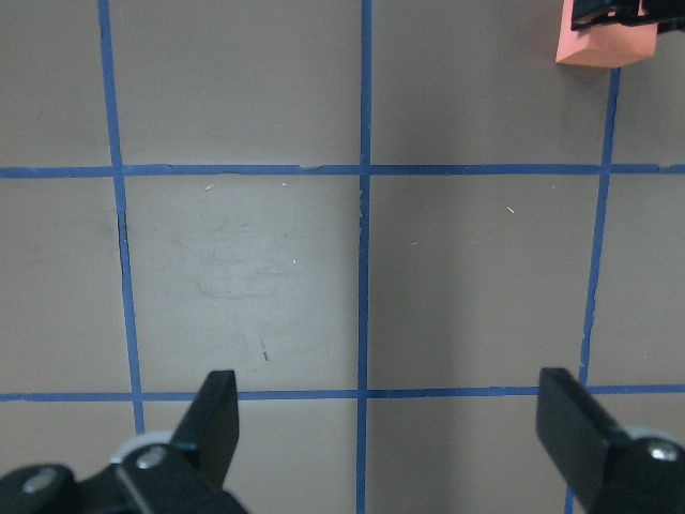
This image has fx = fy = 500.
> The orange block at (610, 45) — how far ahead of the fingertips along the approach axis, in inches?
11.8 inches.
> Where is the orange block at (610, 45) vertically relative to where my hand is pointing, in the wrist camera image, in inches?
6.2 inches up.
